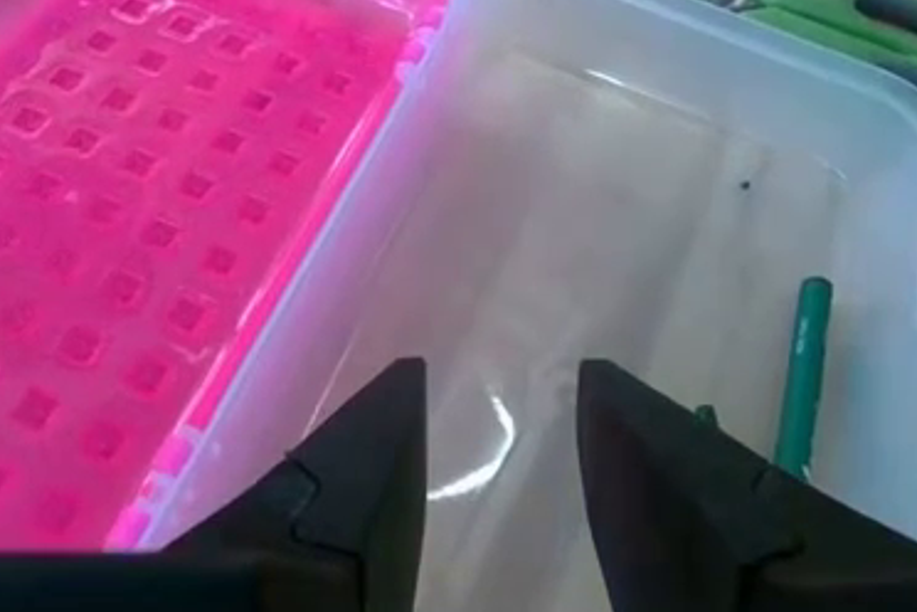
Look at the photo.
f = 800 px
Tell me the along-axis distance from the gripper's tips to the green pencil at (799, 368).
approx. 3.3 inches

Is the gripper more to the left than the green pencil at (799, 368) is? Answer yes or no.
yes

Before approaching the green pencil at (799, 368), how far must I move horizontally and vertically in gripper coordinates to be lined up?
3.2 inches right / 1.5 inches down

